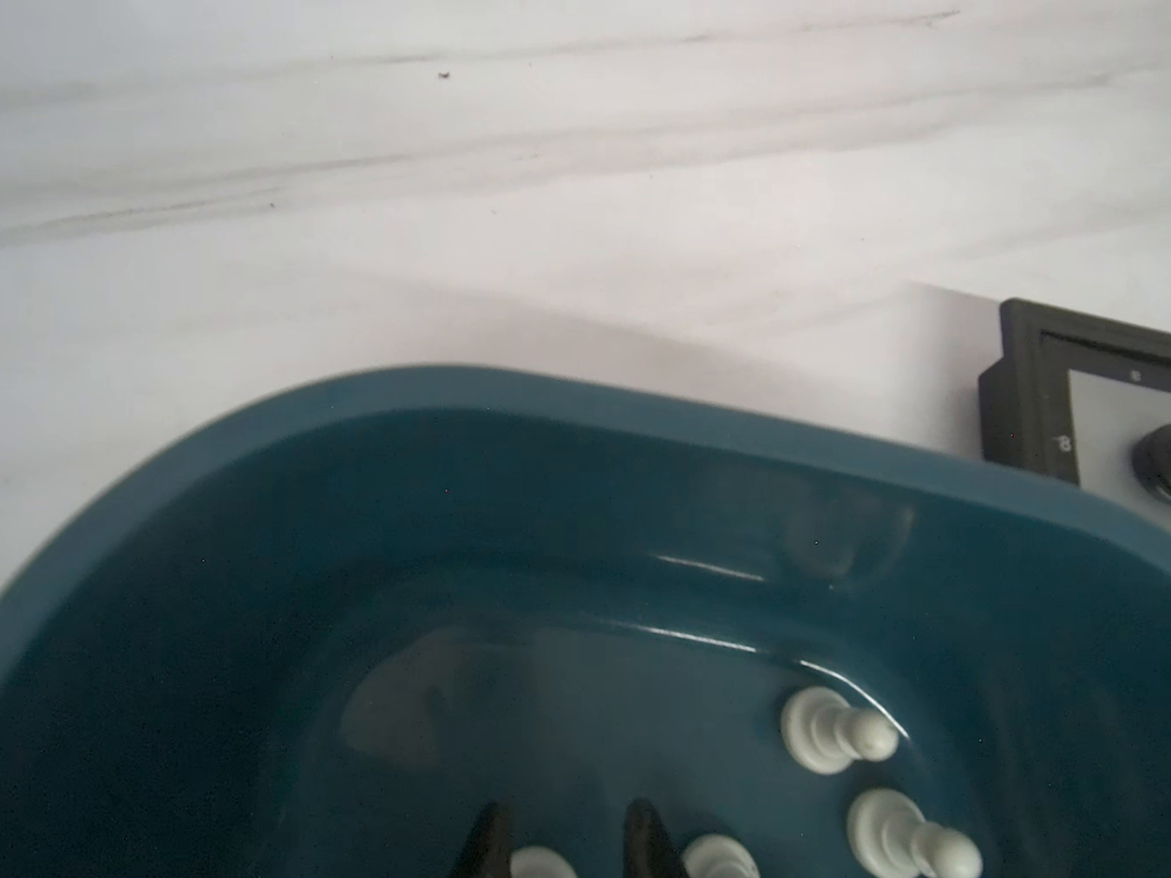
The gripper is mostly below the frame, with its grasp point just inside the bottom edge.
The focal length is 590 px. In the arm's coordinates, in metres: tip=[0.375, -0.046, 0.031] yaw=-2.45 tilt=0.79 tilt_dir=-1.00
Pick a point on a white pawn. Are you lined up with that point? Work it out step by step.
White pawn: pixel (904, 848)
Where the gripper would land if it went straight down: (552, 822)
Gap right in the picture ~ 0.067 m
Gap up in the picture ~ -0.005 m
Picture right, in the arm's axes = (cos(yaw), sin(yaw)) = (cos(-2.45), sin(-2.45)) = (-0.770, -0.638)
Picture up, in the arm's axes = (-sin(yaw), cos(yaw)) = (0.638, -0.770)
Move = gap right * picture right + gap up * picture up = 0.067 * (-0.770, -0.638) + (-0.005) * (0.638, -0.770) = (-0.055, -0.039) m
Target = tip + move = (0.375, -0.046) + (-0.055, -0.039) = (0.320, -0.085) m
Distance to move = sqrt((-0.055)**2 + (-0.039)**2) = 0.067 m
Lined up (within 0.02 m)? 0.067 >= 0.02, so no
